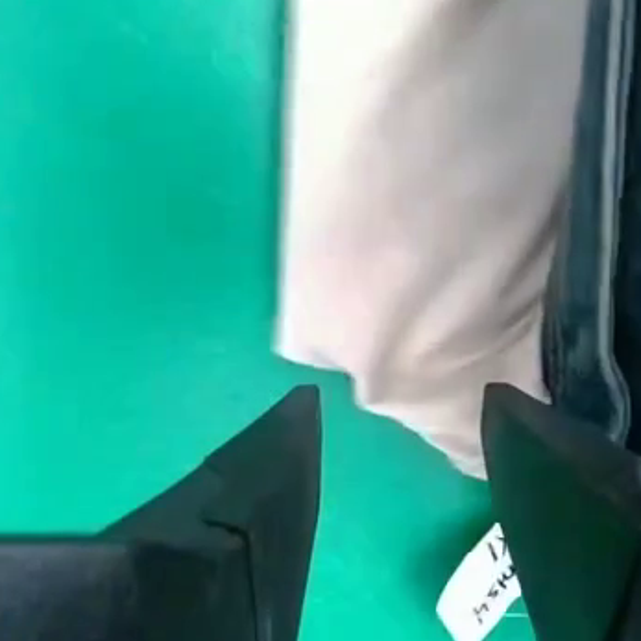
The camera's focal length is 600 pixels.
fingertips → the cloth at pixel [436, 72]: 3.4 in.
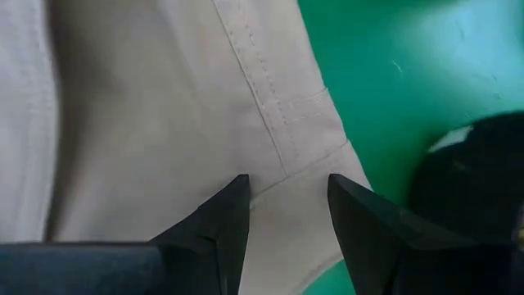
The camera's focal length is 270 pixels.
fingertips → the beige cloth at pixel [193, 99]: 2.1 in.
